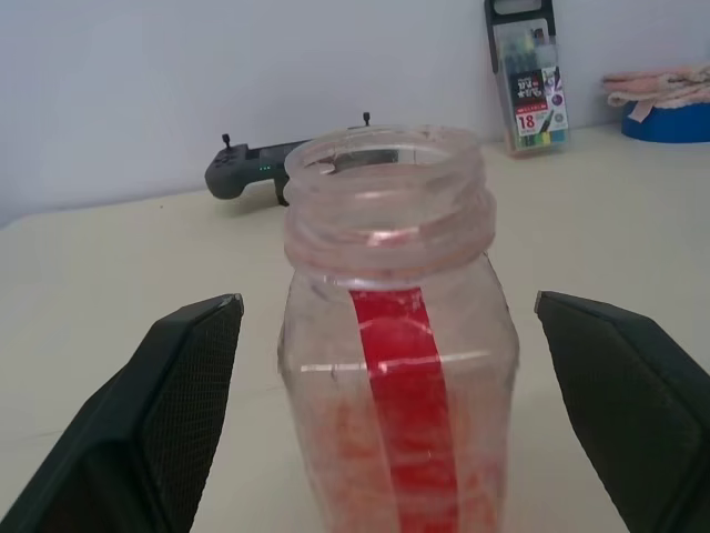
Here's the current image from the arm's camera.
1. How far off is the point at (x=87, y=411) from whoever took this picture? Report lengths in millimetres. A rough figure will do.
60 millimeters
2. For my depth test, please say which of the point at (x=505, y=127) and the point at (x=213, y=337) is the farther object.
the point at (x=505, y=127)
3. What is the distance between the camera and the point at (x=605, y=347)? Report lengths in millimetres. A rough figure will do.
75 millimeters
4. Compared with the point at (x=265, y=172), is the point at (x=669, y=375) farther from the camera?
no
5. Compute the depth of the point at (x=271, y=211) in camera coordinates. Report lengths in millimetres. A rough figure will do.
477 millimeters
